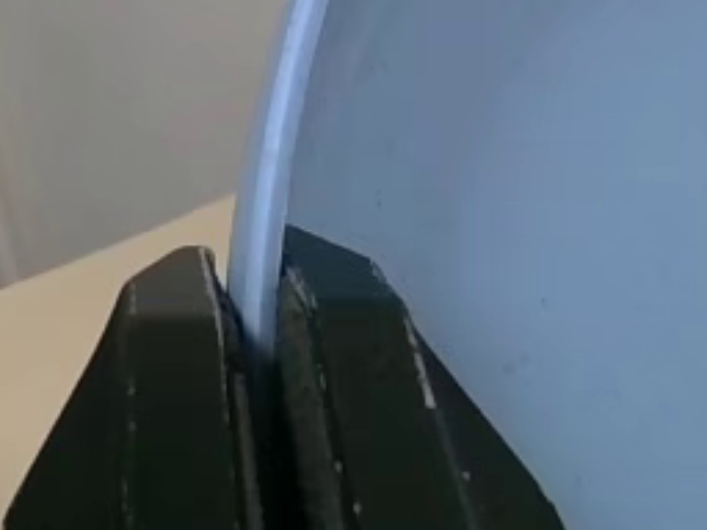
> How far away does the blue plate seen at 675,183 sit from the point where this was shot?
15 centimetres.
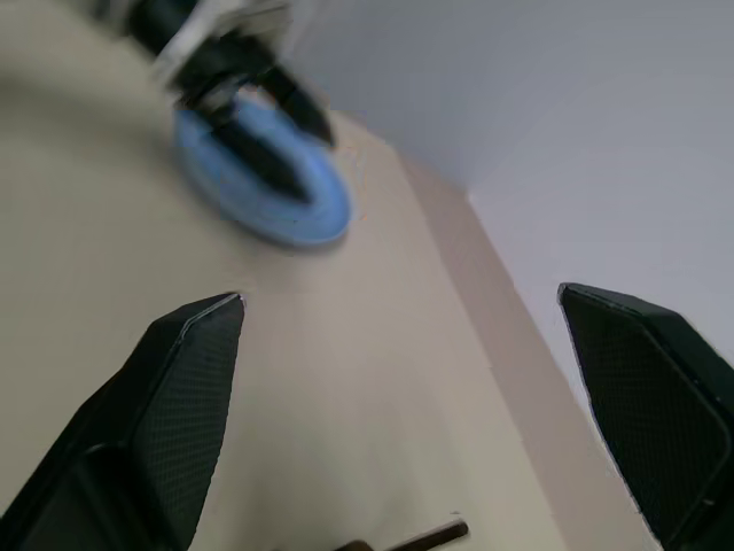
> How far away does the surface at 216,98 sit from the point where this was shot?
27 centimetres.
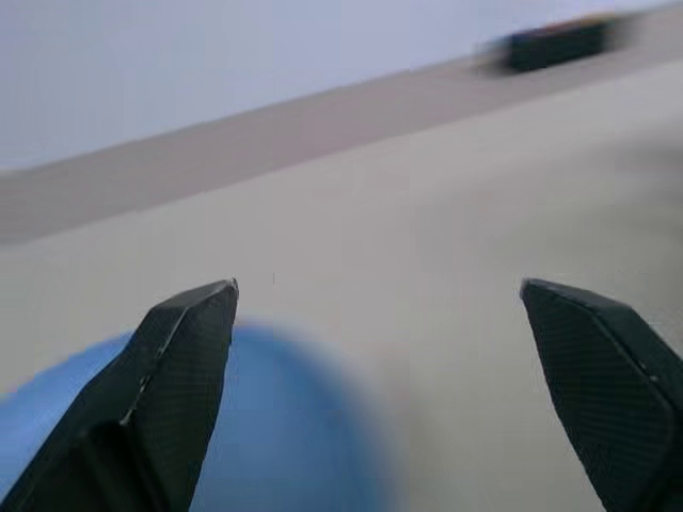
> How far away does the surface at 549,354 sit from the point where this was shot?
9 centimetres.
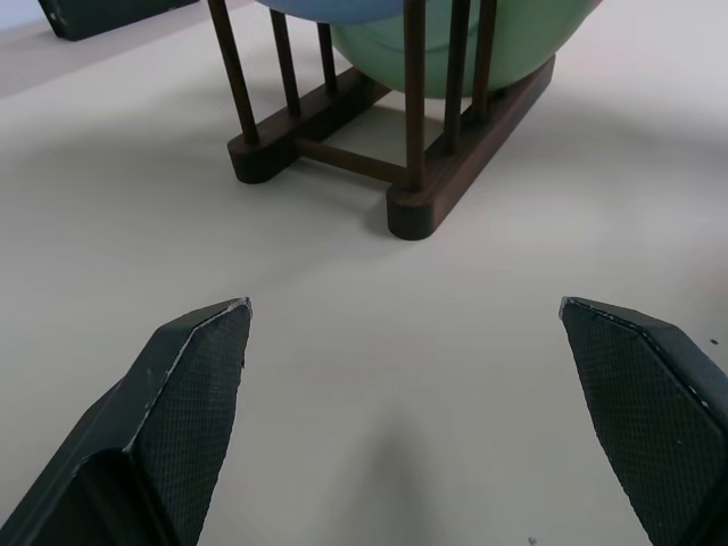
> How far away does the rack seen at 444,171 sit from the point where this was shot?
21 centimetres.
